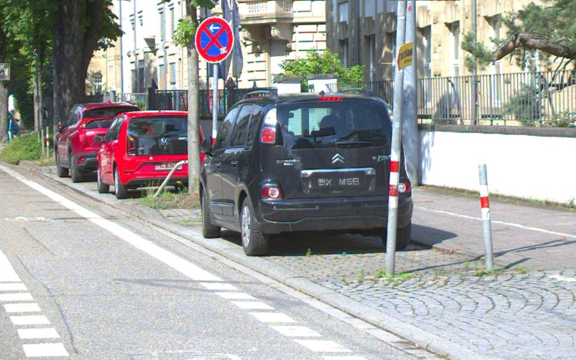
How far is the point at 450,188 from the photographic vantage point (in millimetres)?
26744

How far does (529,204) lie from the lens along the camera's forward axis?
23183 millimetres

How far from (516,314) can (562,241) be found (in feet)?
17.5

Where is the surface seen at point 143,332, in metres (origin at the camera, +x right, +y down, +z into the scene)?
(-1.00, 1.05, 11.56)

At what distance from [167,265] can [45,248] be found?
233cm

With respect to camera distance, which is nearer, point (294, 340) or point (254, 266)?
point (294, 340)

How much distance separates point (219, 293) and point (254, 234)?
10.2 ft

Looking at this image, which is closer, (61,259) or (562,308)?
(562,308)

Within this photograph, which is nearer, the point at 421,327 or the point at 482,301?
the point at 421,327

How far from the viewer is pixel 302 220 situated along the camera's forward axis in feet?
54.4

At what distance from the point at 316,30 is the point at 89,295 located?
53302mm

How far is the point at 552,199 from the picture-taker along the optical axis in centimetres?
2236

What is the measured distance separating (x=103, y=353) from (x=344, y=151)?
255 inches

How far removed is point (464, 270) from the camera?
15.8m

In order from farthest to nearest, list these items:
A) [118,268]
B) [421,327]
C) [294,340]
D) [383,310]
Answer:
[118,268] → [383,310] → [421,327] → [294,340]

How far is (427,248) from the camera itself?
17825 mm

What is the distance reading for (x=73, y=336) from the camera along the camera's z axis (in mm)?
11256

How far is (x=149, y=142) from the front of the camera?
2828 centimetres

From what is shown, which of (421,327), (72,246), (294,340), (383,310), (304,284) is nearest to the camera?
(294,340)

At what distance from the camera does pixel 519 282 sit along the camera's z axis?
576 inches

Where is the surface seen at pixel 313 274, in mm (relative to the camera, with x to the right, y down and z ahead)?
(239, 889, 15833)

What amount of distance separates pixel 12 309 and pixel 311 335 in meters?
2.50

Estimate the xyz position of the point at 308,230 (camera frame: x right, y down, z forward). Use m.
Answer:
(0.20, 0.50, 16.65)
